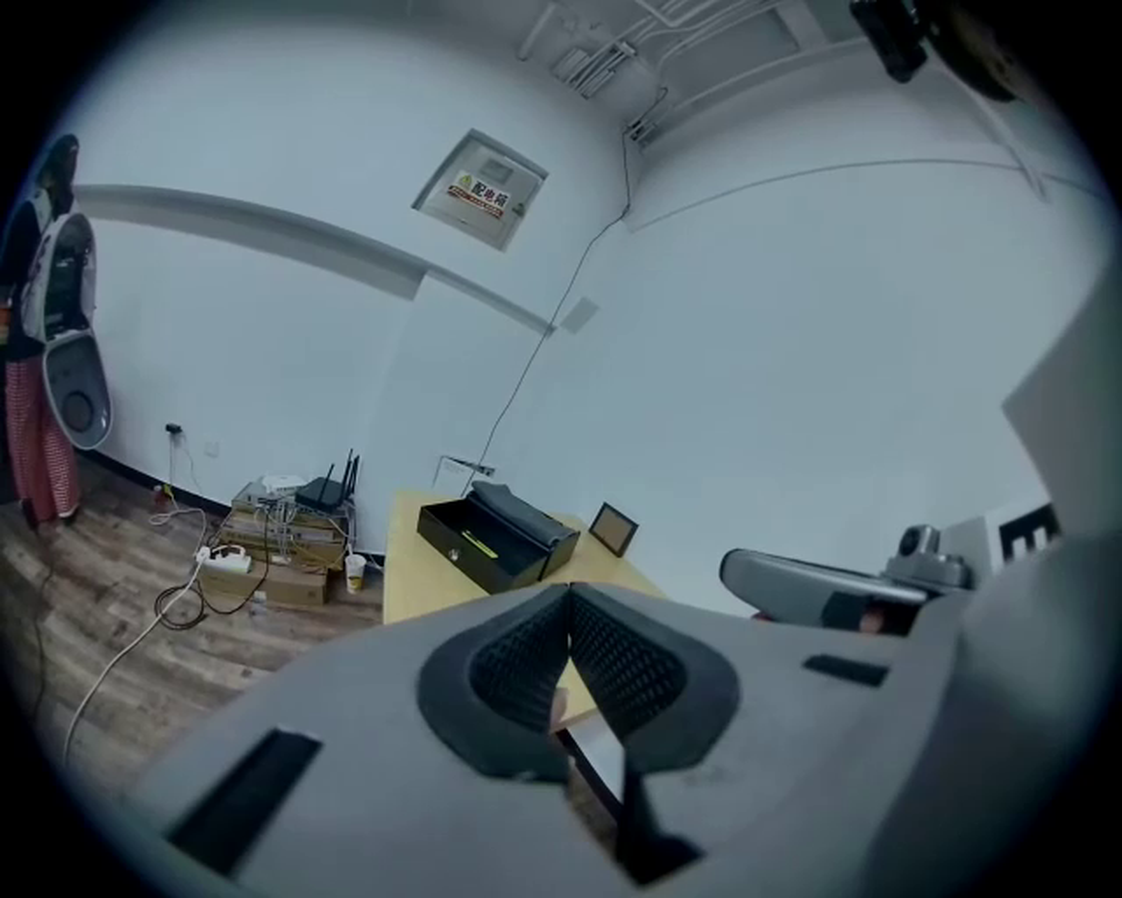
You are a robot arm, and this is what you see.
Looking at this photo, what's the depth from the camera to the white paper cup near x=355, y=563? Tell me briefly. Looks like 92.0 centimeters.
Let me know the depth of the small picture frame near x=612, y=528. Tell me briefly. 78.0 centimeters from the camera.
